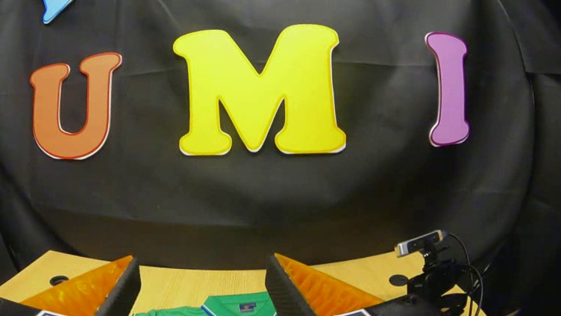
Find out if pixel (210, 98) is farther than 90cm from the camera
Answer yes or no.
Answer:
no
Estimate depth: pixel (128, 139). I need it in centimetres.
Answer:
40.8cm
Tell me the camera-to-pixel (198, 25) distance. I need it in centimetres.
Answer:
38.6cm
